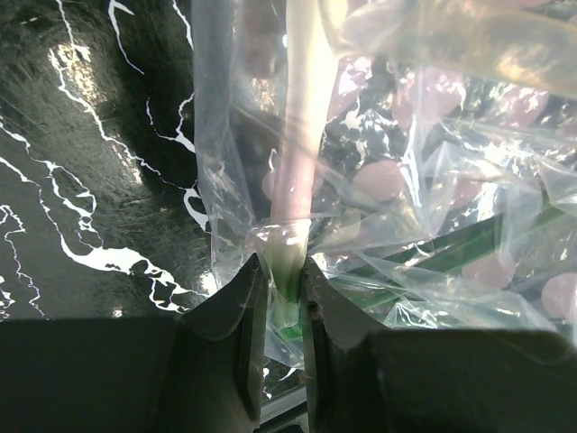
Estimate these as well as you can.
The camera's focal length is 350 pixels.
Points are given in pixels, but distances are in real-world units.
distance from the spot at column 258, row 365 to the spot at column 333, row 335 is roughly 6 cm
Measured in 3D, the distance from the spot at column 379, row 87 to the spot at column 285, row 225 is 9 cm.
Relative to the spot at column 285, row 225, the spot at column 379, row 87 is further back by 4 cm.
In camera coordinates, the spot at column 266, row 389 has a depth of 26 cm.
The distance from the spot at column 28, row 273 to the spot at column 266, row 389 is 18 cm.
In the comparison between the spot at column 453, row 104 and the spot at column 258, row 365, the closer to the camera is the spot at column 258, row 365.
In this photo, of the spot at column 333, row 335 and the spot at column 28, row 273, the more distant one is the spot at column 28, row 273.
